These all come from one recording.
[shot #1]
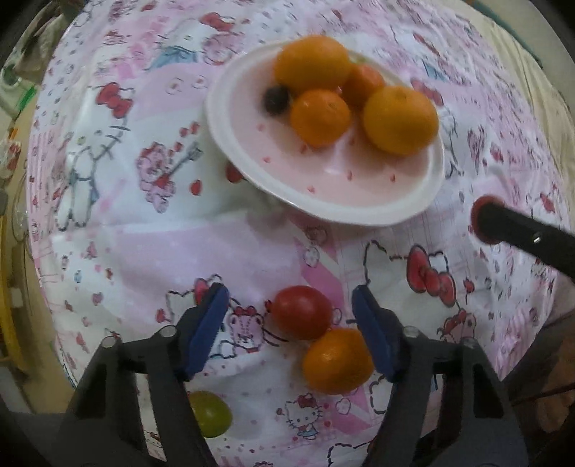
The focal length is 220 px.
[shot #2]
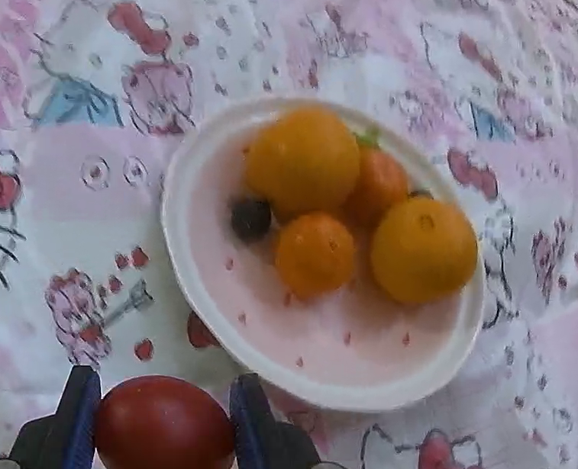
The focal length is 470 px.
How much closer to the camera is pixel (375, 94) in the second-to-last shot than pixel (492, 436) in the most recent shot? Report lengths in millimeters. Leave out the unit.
108
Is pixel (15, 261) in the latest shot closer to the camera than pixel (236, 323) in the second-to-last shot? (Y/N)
N.
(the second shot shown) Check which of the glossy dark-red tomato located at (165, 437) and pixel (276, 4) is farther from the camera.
pixel (276, 4)
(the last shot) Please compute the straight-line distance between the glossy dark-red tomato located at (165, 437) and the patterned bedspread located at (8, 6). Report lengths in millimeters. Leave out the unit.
320
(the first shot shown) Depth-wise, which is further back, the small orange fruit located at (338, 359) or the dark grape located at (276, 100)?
dark grape
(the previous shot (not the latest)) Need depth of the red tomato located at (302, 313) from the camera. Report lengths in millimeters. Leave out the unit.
114
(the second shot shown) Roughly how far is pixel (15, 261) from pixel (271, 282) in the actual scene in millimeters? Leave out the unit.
132
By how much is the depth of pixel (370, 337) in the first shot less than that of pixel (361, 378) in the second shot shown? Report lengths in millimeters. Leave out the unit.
146
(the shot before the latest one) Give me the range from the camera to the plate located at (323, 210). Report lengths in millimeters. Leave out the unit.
118
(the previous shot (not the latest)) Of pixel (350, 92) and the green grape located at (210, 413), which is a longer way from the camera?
pixel (350, 92)
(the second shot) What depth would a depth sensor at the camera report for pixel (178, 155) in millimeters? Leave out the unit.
243
